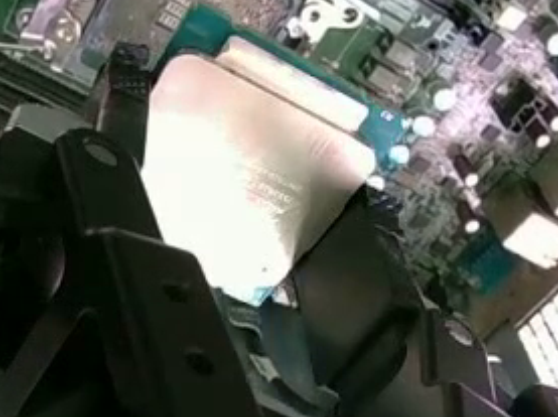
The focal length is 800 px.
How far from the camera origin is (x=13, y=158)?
10.5 cm

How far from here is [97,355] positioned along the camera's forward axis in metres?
0.09

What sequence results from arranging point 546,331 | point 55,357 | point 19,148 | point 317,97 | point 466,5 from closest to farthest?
1. point 55,357
2. point 19,148
3. point 317,97
4. point 466,5
5. point 546,331

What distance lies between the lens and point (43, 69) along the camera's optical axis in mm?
277

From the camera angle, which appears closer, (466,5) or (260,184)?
(260,184)

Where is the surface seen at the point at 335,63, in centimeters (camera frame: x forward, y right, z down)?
(28.7, 1.9, -5.1)

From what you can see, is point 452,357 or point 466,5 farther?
point 466,5

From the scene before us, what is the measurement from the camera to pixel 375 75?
0.930ft

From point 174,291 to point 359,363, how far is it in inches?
2.15

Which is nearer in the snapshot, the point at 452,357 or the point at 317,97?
the point at 452,357

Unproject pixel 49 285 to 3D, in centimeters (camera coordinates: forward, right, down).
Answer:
(10.1, -3.0, 1.0)

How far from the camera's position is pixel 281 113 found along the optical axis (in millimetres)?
141

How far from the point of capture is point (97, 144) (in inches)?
4.31

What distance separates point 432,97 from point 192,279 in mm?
219

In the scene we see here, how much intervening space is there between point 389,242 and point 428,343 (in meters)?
0.03

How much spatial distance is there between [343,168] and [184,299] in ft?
0.23

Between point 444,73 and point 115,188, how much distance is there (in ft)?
0.70

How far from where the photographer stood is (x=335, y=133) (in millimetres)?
144

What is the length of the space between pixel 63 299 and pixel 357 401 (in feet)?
0.18

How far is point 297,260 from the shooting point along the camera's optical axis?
161mm

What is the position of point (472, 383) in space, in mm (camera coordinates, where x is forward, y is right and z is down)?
(112, 26, 24)

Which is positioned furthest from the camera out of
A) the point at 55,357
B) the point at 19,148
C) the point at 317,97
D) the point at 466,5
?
the point at 466,5

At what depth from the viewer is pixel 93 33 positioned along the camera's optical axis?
26.8cm
